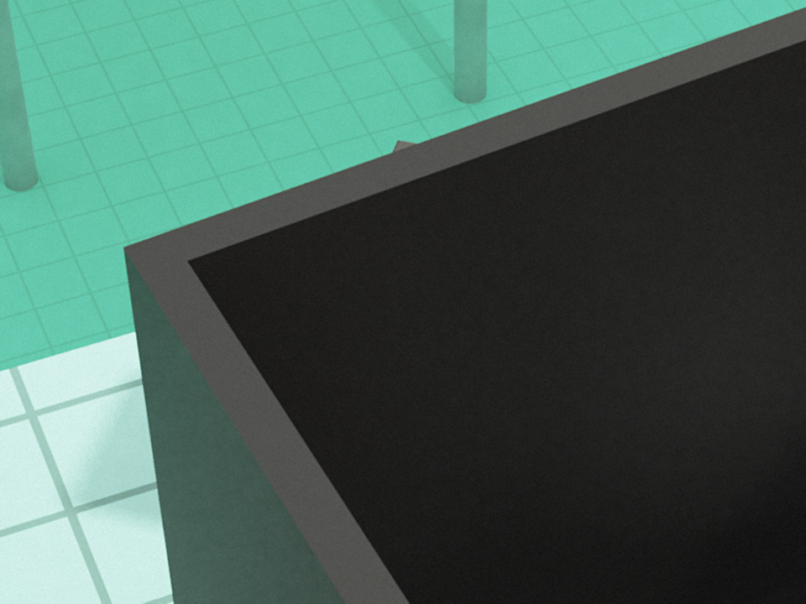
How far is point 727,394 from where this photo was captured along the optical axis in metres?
0.628

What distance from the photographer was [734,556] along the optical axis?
26.89 inches

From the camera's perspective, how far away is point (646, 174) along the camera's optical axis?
55.3 centimetres

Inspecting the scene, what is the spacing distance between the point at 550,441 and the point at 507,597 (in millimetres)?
59

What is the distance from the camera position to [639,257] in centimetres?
57.2

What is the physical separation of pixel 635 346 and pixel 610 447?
36mm

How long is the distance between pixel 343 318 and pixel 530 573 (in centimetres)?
13.3

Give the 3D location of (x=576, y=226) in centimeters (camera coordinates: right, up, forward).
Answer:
(4.1, 1.8, 55.3)

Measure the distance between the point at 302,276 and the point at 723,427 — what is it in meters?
0.164

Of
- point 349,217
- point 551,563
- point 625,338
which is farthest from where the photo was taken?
point 551,563

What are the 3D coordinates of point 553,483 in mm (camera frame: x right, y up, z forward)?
(39, -47, 617)

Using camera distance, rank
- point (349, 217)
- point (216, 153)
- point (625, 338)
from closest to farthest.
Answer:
point (349, 217)
point (625, 338)
point (216, 153)

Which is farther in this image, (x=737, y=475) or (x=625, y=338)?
(x=737, y=475)

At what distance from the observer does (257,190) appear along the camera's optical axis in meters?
1.900

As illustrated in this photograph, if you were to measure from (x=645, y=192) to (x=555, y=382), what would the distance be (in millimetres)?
59

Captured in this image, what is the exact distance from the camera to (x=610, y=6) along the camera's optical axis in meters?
2.061

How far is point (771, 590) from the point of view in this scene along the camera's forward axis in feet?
2.315

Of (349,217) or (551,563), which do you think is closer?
(349,217)

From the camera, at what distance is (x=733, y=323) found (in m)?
0.608

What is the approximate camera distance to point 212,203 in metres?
1.890

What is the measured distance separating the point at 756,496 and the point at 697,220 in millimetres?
124

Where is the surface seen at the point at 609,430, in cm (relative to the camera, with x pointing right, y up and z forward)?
(5.4, -3.3, 61.3)

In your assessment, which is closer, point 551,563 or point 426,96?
point 551,563
